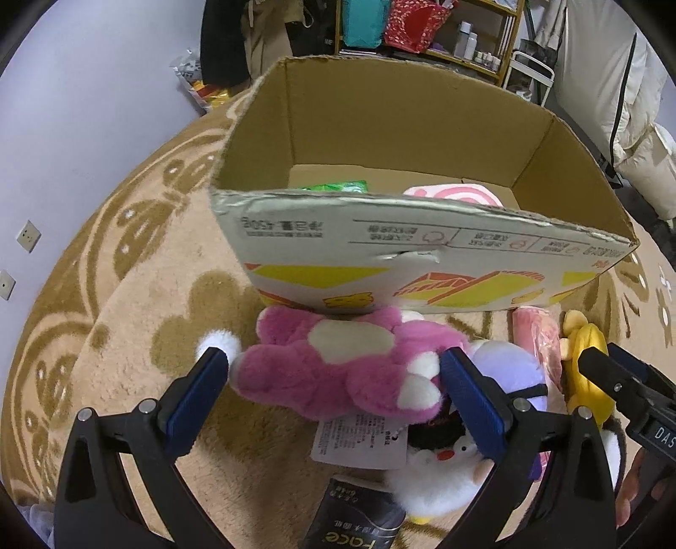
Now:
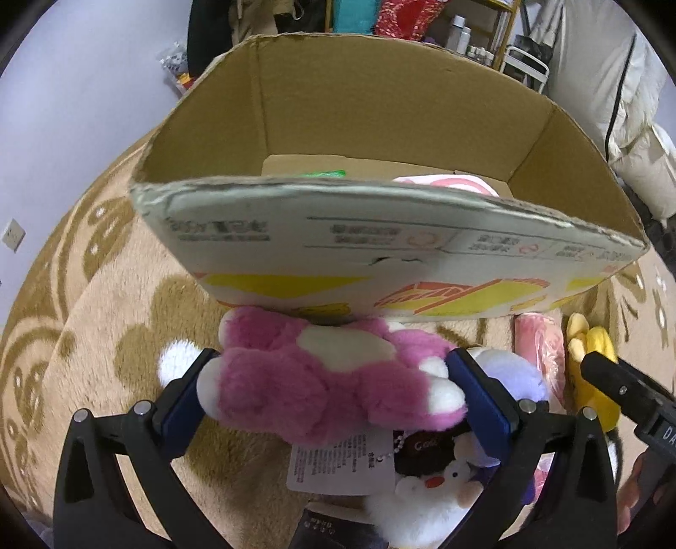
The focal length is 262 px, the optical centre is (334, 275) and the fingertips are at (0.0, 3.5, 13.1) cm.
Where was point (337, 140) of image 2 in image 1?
[356, 152]
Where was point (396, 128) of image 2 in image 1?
[409, 141]
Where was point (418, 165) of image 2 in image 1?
[429, 174]
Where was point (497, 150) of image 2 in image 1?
[501, 159]
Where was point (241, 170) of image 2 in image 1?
[275, 179]
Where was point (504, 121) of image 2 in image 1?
[507, 133]
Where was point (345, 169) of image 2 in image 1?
[365, 179]
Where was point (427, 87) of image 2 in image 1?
[437, 104]
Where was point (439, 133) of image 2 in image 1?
[448, 145]
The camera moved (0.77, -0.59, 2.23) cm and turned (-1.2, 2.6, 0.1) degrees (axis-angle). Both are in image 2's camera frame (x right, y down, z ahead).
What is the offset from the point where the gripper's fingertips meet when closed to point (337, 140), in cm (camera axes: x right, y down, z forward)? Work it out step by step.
Same point in image 1: (356, 152)
Lens distortion: small
Without the rotation = (356, 152) rotated by (1.2, -2.6, -0.1) degrees = (344, 146)
Shift in x = 344 - 337 = 7 px, too small to triangulate
Estimated depth ~ 18.7 cm
Right of the camera ~ 0.3 cm
Down from the camera ~ -10.6 cm
From the fingertips = (right, down, depth) - fingertips = (0.3, -10.6, 18.7) - (0.0, 3.5, 13.1) = (0.3, -14.1, 5.6) cm
Between the fingers? no
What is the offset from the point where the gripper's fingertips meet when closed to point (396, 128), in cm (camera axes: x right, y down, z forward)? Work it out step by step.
Same point in image 1: (409, 141)
Lens distortion: too large to triangulate
Estimated depth ~ 17.4 cm
Right of the camera ~ 4.7 cm
Down from the camera ~ -11.3 cm
From the fingertips = (right, down, depth) - fingertips = (4.7, -11.3, 17.4) - (0.0, 3.5, 13.1) = (4.7, -14.8, 4.3) cm
Between the fingers? no
